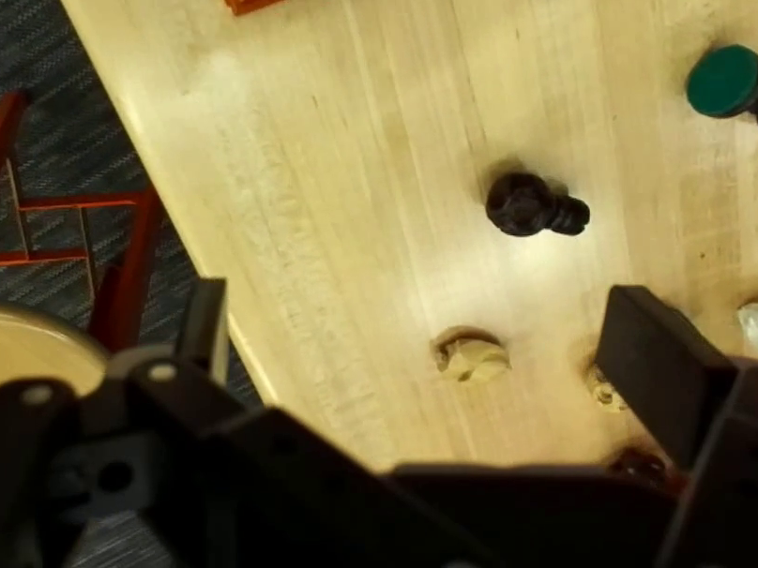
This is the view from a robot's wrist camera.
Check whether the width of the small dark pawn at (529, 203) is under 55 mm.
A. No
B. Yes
B

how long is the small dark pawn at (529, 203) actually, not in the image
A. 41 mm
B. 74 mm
A

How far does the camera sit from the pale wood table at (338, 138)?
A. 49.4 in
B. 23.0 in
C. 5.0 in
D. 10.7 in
D

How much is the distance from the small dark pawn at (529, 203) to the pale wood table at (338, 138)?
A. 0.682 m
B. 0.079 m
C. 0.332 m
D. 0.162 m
B

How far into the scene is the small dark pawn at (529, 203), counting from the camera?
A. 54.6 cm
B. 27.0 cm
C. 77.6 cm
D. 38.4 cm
B

